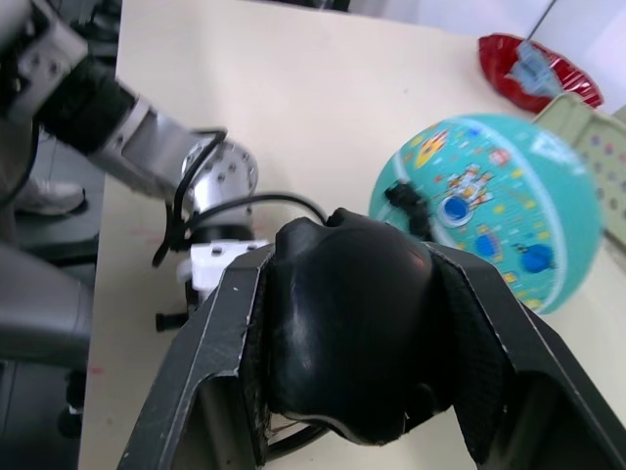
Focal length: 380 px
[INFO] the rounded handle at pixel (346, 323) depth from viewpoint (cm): 6.9
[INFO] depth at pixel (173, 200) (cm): 28.8
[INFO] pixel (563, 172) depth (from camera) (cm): 23.8
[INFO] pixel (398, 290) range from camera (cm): 7.2
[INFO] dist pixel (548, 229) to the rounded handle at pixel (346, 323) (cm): 20.9
